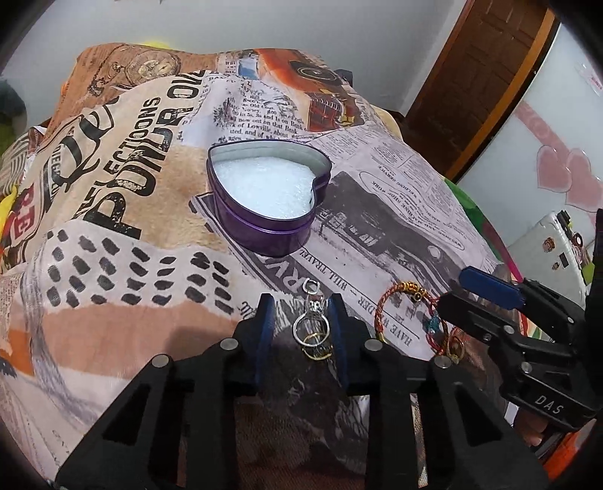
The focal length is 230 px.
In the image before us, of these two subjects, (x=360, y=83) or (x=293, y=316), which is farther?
(x=360, y=83)

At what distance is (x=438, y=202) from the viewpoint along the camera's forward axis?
0.249 meters

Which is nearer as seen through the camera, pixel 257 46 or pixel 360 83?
pixel 257 46

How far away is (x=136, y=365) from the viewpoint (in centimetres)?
6.8

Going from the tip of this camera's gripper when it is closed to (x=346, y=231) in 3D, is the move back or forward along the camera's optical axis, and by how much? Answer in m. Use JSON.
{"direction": "forward", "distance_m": 0.050}

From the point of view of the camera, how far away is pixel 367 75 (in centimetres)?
139.7

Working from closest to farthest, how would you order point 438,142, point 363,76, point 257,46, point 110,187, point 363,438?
1. point 363,438
2. point 110,187
3. point 257,46
4. point 363,76
5. point 438,142

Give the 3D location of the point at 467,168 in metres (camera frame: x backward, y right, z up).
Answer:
(-0.948, 0.875, 0.395)

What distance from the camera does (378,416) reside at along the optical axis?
48 millimetres

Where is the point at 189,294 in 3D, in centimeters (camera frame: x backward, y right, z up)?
(-10.5, -5.7, -2.6)

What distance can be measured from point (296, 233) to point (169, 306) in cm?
8.9

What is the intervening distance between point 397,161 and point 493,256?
176 mm

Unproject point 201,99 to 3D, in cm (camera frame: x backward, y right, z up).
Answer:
(-22.0, -12.1, 17.2)

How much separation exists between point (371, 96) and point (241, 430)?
2.109 metres

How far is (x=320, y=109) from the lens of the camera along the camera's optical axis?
30.4cm

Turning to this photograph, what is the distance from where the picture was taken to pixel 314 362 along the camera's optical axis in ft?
0.372

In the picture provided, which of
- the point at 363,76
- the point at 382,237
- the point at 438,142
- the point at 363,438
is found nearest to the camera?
the point at 363,438

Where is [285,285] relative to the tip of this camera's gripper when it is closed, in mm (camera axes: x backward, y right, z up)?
(-14, -10, 8)

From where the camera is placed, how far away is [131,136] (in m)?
0.177

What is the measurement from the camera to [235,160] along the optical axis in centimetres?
17.7

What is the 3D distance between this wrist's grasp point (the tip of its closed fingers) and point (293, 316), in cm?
1.0

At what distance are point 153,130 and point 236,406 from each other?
25.9cm

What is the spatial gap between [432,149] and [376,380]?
209.2cm

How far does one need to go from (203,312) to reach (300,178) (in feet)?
0.390

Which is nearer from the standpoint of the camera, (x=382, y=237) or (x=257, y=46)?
(x=382, y=237)

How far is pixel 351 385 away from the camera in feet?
0.208

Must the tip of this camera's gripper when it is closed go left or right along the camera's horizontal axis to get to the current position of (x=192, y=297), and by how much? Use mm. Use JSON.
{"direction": "left", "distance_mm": 55}
